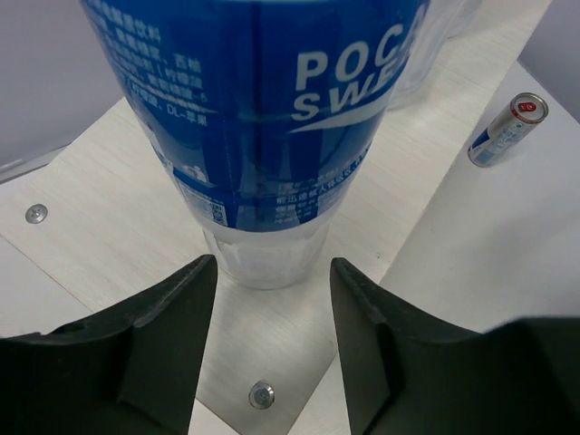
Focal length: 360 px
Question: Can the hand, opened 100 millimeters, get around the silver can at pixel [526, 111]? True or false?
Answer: True.

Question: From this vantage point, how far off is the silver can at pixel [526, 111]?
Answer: About 510 millimeters from the camera.

